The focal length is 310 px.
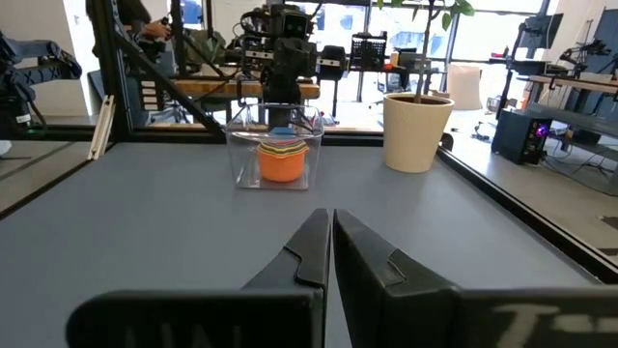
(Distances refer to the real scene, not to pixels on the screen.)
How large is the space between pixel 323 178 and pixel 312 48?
0.236m

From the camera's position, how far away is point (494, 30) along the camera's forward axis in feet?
16.484

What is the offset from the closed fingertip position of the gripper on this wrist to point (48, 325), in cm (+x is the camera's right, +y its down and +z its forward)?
(-24.1, 11.3, 16.8)

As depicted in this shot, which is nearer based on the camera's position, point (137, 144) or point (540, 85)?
point (137, 144)

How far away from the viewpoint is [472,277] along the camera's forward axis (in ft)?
1.147

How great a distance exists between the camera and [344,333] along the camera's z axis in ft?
0.884

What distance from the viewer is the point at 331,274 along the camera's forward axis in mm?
333

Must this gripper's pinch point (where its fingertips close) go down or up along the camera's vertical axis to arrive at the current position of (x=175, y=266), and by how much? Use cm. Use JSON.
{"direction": "down", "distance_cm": 8.3}

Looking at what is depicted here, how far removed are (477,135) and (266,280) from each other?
19.052 feet

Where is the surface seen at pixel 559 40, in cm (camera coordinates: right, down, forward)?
(383.4, -208.4, 475.5)

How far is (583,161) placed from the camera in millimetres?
4236

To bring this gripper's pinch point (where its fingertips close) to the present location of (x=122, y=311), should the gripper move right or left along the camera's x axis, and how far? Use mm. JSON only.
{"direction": "left", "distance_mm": 31}

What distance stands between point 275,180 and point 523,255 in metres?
0.379

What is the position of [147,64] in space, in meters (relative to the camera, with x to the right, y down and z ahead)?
(-0.386, -0.268, 0.746)

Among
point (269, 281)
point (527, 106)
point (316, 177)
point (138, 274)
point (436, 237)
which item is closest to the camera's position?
point (269, 281)

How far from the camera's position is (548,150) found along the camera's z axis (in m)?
4.609

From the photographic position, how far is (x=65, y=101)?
3.785 metres

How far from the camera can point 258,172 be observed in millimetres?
546

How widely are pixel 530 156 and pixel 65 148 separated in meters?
5.020

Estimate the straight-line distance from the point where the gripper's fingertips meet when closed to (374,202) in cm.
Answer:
42.4

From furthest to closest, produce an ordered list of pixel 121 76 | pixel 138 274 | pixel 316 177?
pixel 121 76, pixel 316 177, pixel 138 274

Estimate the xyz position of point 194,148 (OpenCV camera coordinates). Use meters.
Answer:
(-0.276, -0.068, 0.759)

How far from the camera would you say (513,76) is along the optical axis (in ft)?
16.690

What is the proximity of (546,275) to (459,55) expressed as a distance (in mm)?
5755

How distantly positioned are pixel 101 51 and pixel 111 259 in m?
0.575

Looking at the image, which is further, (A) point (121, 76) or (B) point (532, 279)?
(A) point (121, 76)

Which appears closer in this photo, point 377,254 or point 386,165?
point 377,254
